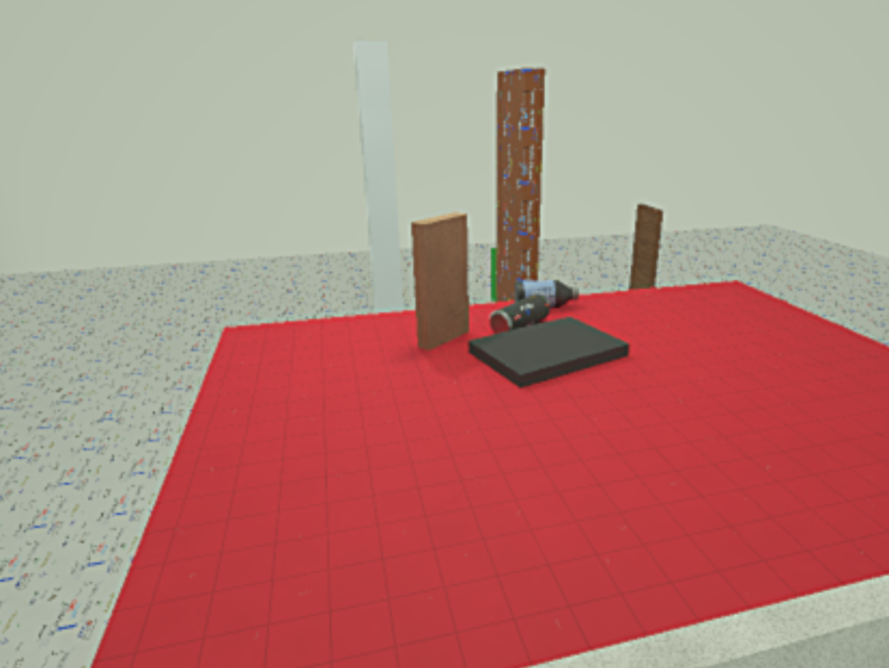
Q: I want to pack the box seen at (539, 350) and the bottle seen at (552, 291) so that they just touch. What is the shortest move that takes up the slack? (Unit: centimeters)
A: 9.1
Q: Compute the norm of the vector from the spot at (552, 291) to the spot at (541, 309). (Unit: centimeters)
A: 8.8
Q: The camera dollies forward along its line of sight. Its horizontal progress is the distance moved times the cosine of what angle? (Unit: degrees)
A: 22
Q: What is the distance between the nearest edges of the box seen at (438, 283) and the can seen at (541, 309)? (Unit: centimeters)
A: 4.0
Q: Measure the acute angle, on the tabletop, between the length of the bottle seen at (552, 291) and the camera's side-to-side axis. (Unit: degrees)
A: 1
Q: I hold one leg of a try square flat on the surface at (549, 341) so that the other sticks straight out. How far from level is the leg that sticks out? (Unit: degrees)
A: 90
